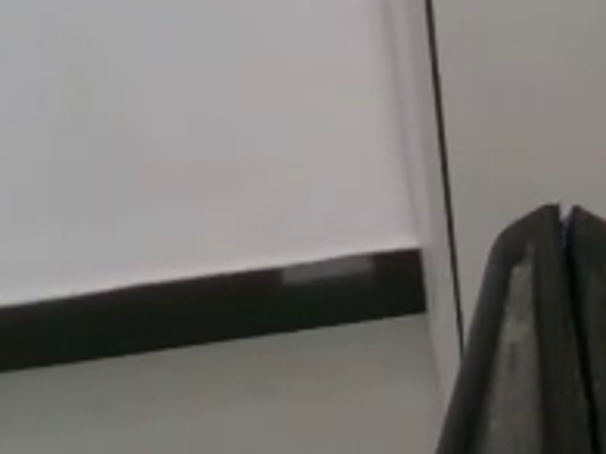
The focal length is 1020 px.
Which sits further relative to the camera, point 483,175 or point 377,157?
point 377,157

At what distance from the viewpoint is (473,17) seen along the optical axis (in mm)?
471

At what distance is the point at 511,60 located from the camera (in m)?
0.485

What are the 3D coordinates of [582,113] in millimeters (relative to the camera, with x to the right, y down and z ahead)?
(142, -58, 504)

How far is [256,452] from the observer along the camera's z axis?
0.800 meters

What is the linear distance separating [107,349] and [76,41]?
0.881ft

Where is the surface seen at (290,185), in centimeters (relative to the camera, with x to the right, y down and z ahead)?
(-0.8, -3.3, 82.0)

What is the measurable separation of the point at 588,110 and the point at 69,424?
529mm

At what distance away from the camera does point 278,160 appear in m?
0.808

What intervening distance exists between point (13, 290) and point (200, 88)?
24.0 cm

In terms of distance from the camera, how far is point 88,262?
857mm

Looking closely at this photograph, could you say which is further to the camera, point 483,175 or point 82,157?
point 82,157

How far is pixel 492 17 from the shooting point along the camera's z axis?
18.57 inches

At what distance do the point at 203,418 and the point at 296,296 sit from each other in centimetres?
12.6

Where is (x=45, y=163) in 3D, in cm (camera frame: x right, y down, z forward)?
(-19.0, -4.7, 80.8)

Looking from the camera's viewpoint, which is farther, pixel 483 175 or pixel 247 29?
pixel 247 29

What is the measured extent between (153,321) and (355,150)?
0.745 ft

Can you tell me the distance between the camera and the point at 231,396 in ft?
2.772

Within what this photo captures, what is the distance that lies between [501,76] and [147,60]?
1.131 ft

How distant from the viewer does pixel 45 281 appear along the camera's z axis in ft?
2.838

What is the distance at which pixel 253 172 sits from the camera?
32.06 inches
